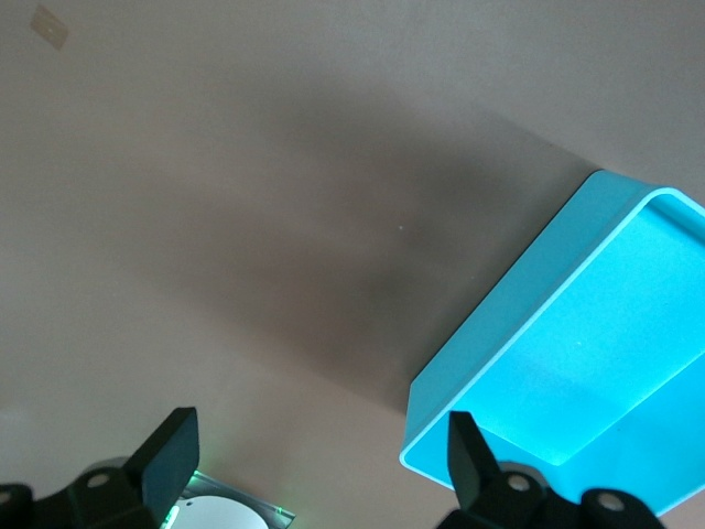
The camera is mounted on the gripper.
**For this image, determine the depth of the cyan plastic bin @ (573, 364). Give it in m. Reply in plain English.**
It's 0.454 meters away.

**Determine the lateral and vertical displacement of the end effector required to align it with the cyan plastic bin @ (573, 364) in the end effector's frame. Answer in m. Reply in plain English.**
It's 0.247 meters right and 0.079 meters down.

